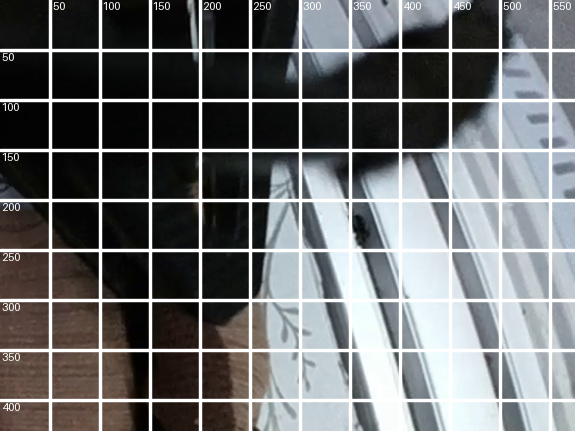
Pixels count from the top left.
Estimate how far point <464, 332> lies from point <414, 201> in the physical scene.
About 0.041 metres.
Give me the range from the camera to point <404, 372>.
About 0.124 metres.
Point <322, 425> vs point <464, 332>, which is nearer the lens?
Point <322, 425>.
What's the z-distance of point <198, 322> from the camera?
About 0.092 metres.
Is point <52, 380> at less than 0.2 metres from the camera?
Yes.
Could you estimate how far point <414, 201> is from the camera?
About 0.147 metres.
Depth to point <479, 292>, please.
About 0.141 metres.
